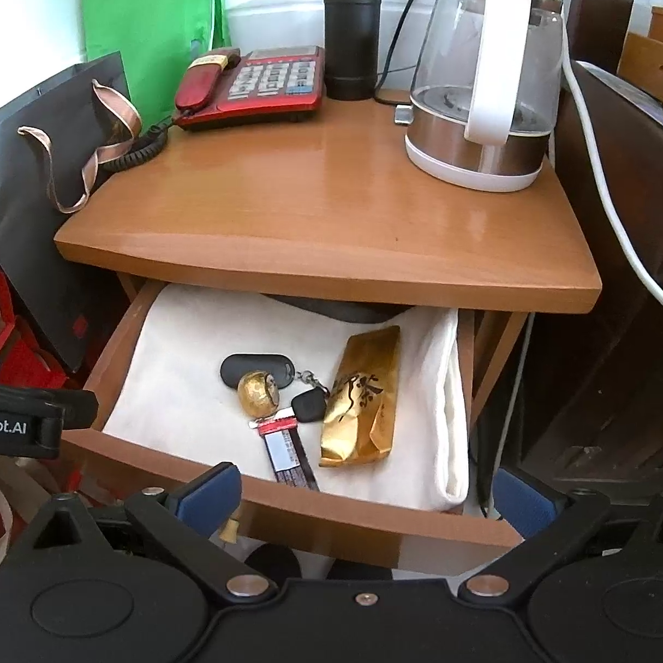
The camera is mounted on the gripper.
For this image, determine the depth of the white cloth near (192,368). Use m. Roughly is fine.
0.36 metres.
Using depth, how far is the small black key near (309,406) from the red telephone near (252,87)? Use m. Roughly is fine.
About 0.38 metres apart.
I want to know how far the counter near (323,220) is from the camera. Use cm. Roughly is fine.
29 centimetres or so.
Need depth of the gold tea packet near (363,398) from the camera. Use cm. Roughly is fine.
Roughly 34 centimetres.
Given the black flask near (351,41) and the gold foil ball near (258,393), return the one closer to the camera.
The gold foil ball is closer to the camera.
